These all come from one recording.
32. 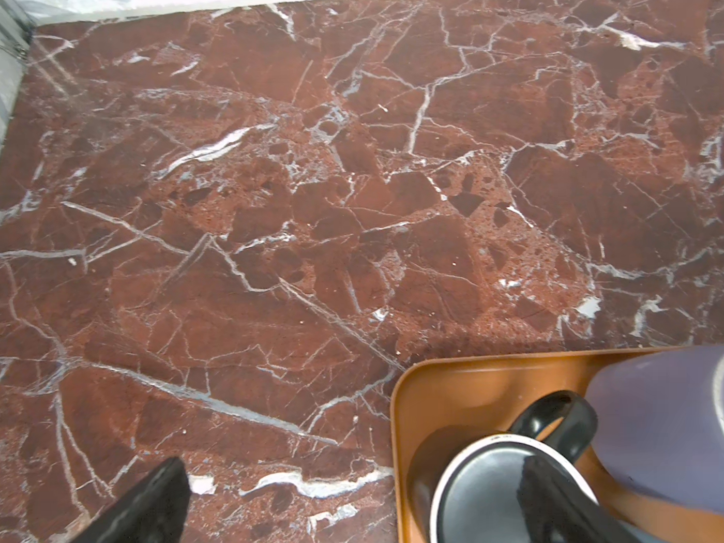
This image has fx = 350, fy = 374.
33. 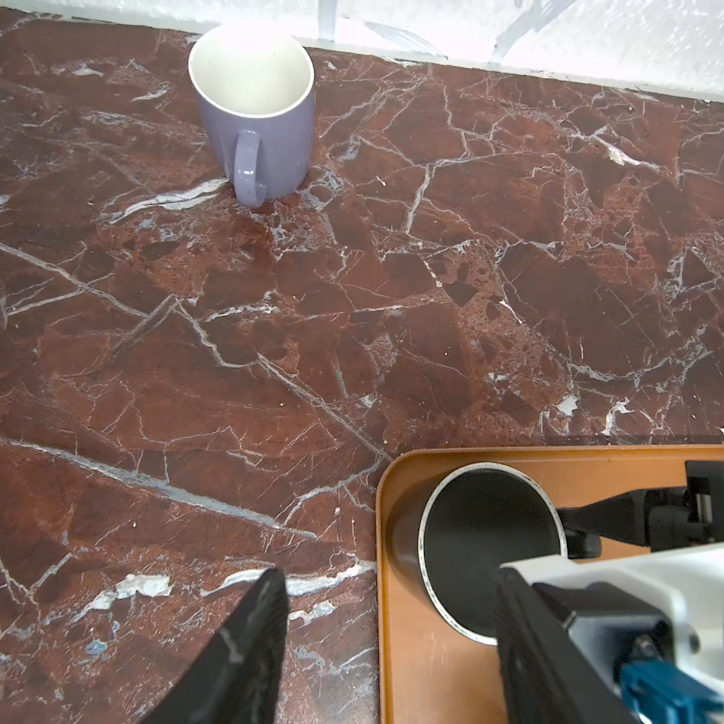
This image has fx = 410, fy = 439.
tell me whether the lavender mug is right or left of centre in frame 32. Right
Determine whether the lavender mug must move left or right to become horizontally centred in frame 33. Right
